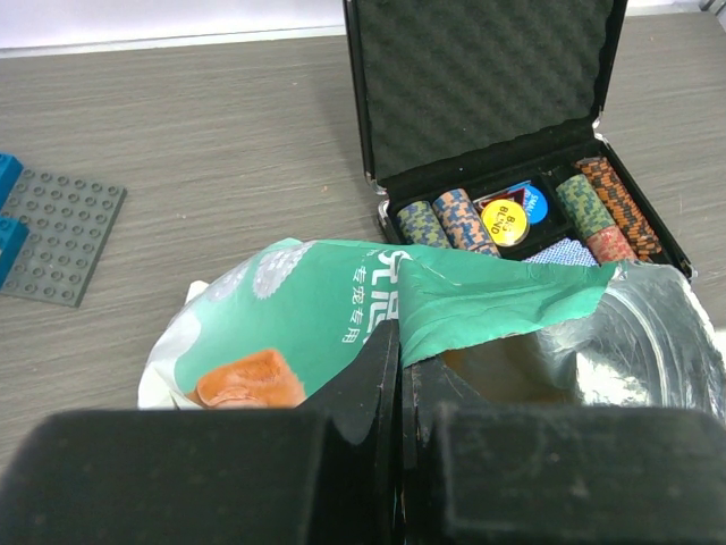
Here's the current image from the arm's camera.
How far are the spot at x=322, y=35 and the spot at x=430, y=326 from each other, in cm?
~59.7cm
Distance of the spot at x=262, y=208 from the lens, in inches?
It's about 20.8in away.
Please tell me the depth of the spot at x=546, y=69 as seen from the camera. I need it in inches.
19.8in, roughly.
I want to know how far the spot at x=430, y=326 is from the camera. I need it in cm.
The camera is 12.7cm from the spot at x=430, y=326.
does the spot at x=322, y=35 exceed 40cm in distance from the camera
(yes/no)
Yes
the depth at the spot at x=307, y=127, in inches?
22.6in from the camera.
